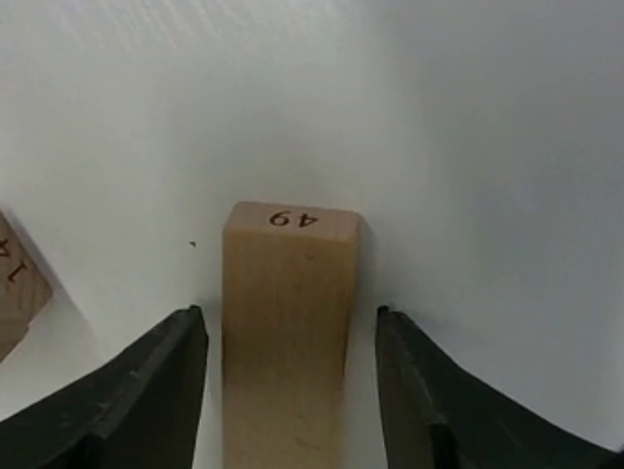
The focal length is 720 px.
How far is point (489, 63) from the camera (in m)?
0.127
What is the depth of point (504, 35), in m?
0.125
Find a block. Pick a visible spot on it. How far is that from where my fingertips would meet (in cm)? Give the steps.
Where the fingertips would meet: pixel (287, 332), depth ≈ 14.9 cm
Block: pixel (290, 255), depth ≈ 13.3 cm
Ahead = object depth − fingertip depth = 13.3 − 14.9 = -1.6 cm
Right of the fingertips ≈ 0.1 cm
Down from the fingertips ≈ -1.6 cm
Distance = √(ahead² + right² + down²) = √((-1.6)² + 0.1² + (-1.6)²) = 2.3 cm
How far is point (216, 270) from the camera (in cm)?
15.0
